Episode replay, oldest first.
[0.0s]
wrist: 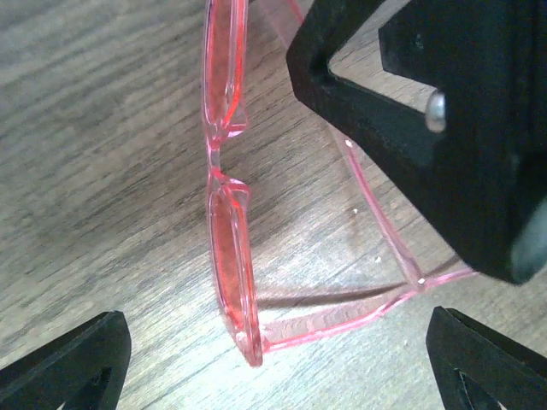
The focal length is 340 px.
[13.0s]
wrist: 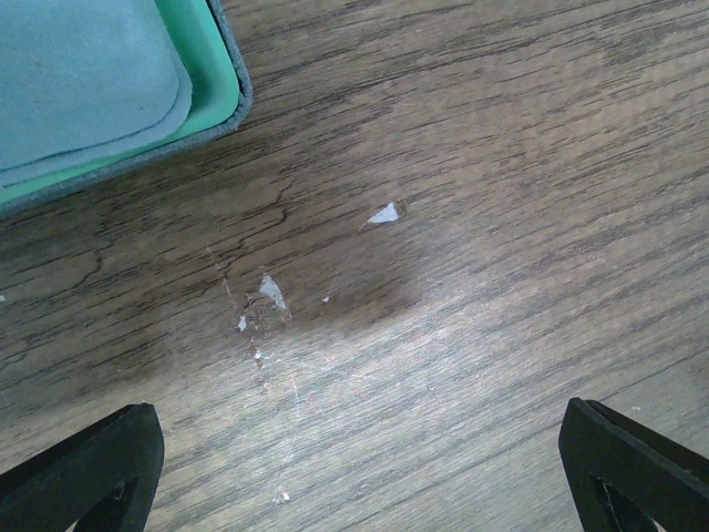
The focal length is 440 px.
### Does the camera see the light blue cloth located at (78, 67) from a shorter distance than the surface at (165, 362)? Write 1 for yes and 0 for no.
1

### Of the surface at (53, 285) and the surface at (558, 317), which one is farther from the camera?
the surface at (558, 317)

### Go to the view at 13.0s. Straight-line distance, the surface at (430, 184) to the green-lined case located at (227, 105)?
2.3 in

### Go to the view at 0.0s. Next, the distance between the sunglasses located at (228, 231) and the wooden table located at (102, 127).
2.6 in

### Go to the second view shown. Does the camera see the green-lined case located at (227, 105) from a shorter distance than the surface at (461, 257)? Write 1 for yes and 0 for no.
1

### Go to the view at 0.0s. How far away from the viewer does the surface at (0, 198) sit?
5.0 in

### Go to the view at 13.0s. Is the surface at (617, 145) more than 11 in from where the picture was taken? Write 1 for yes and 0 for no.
0

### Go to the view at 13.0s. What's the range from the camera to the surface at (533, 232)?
5.2 in

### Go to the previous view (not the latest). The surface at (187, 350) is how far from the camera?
5.9 in

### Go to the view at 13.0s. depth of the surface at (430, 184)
4.7 in

